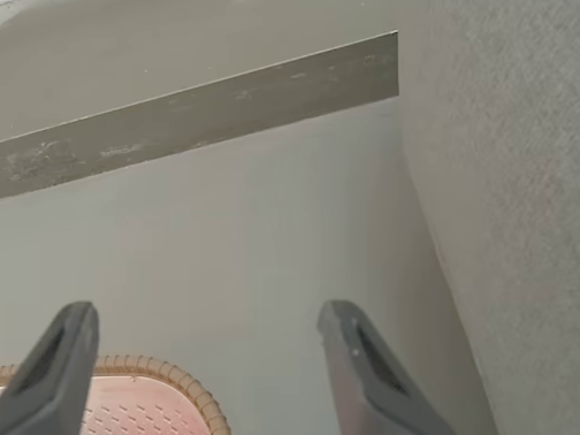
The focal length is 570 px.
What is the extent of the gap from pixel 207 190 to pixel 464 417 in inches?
11.95

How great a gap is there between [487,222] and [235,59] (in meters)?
0.383

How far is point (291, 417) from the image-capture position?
39.5 cm

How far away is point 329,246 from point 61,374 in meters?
0.412

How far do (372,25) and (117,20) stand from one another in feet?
0.963

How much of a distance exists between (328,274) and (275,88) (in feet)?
0.636

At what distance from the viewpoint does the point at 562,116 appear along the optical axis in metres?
0.178

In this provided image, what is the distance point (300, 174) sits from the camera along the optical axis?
1.793 feet

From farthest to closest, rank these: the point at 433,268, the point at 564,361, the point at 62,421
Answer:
the point at 433,268 > the point at 564,361 > the point at 62,421

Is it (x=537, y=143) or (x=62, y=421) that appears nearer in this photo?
(x=62, y=421)

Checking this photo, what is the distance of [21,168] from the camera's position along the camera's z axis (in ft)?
1.881

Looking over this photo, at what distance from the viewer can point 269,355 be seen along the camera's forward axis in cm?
43.1

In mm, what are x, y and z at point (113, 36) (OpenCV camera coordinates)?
(-197, -204, 629)

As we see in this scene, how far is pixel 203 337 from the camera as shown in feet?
1.477

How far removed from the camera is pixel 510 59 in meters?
0.206

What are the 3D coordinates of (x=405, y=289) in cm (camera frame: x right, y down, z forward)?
(8.7, 5.6, 45.1)

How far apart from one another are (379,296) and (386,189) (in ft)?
0.357

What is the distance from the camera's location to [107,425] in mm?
336

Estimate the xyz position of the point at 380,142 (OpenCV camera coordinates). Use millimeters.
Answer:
(81, -68, 555)

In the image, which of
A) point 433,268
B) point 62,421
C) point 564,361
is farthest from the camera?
point 433,268

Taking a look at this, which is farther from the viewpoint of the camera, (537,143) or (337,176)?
(337,176)

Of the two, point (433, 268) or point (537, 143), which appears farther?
point (433, 268)

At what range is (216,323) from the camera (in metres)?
0.456
